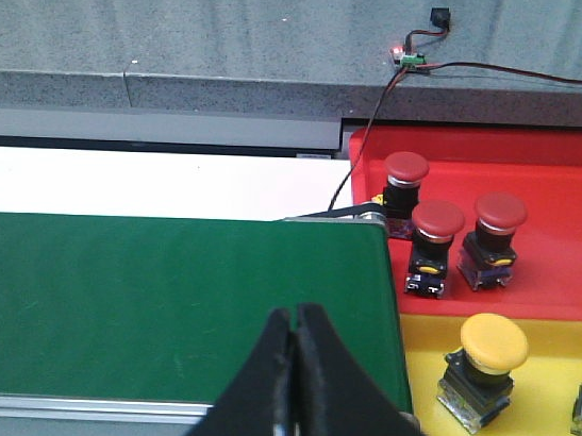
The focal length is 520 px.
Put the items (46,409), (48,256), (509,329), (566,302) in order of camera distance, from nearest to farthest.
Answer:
(46,409) < (509,329) < (48,256) < (566,302)

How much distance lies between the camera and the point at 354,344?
1.029 feet

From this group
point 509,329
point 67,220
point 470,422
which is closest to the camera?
point 509,329

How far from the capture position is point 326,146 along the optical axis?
580 mm

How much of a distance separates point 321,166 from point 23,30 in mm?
372

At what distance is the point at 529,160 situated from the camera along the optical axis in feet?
1.844

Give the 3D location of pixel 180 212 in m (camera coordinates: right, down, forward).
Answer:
(-0.107, -0.006, 0.508)

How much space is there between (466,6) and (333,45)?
0.716 feet

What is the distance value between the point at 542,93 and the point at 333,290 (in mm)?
312

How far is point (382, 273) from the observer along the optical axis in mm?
356

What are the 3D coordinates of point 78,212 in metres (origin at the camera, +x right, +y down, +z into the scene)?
(-0.205, -0.006, 0.508)

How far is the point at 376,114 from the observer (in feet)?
1.725

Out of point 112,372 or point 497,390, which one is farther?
point 497,390

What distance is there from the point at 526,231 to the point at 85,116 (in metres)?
0.462

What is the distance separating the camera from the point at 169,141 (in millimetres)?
586

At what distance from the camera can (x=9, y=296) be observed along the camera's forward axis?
0.337m

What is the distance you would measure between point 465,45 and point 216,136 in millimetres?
295

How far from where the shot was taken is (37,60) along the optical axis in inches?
21.14

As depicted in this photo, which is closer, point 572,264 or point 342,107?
point 572,264

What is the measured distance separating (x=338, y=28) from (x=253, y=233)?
0.341 m

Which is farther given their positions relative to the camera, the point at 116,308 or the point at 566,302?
the point at 566,302

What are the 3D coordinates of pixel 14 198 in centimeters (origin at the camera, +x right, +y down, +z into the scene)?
(-27.4, -2.0, 52.2)

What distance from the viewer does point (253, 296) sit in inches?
13.38
